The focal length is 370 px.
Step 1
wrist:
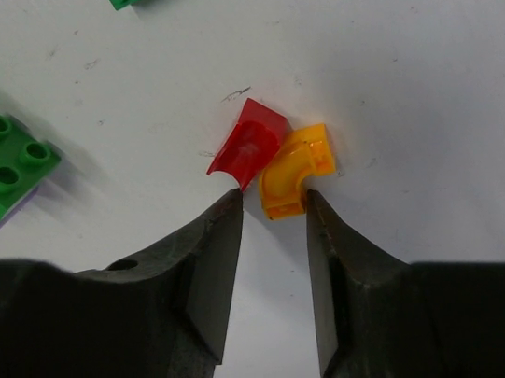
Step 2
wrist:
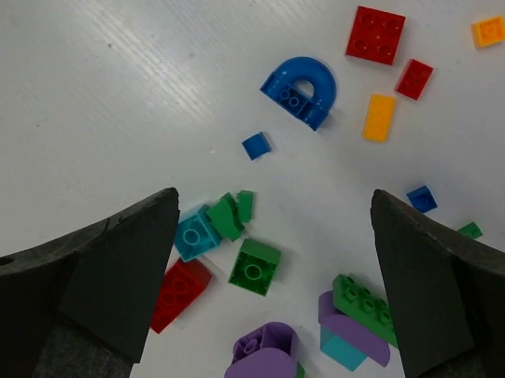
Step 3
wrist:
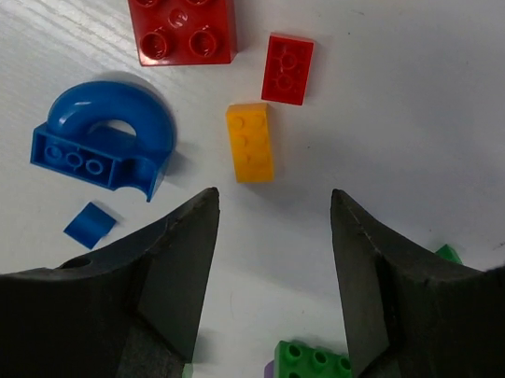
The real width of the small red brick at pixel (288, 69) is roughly 16 millimeters.
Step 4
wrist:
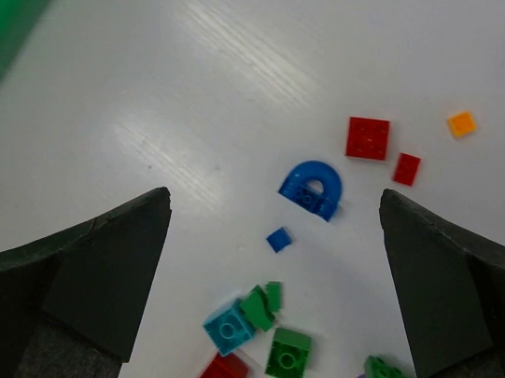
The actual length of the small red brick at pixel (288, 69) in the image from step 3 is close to 24 millimeters.
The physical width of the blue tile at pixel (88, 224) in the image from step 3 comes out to 19 millimeters.
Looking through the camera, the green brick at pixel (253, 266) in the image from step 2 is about 287 millimeters away.
